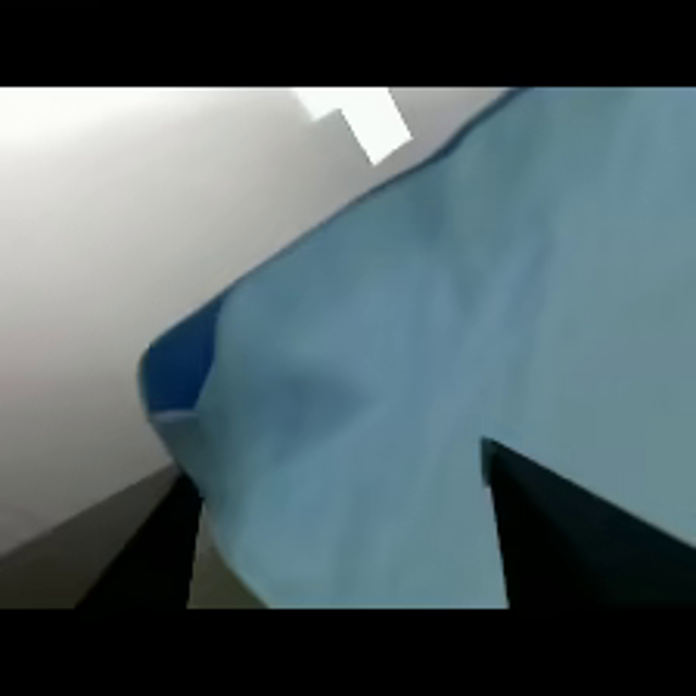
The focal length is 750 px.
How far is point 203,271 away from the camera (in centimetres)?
20.2

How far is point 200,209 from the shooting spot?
194 millimetres

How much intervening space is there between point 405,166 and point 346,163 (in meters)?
0.020

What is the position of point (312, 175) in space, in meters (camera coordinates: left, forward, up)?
(0.003, 0.204, 0.051)

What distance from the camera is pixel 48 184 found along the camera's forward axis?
0.176m

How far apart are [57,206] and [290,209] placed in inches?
2.41

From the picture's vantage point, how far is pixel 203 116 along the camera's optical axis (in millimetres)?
185

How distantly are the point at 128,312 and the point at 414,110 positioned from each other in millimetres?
97

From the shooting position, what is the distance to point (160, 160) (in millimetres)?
185

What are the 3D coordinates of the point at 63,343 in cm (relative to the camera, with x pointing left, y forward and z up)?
(6.8, 19.3, 0.4)

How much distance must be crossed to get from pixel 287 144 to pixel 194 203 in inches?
1.16

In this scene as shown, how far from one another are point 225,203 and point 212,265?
0.056 ft

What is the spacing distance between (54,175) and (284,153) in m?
0.059

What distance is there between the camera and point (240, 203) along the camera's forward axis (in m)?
0.199

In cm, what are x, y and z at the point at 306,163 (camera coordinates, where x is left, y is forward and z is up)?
(0.5, 20.2, 5.3)

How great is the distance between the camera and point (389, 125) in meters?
0.208

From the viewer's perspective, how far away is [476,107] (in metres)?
0.218

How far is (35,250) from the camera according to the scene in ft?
0.594
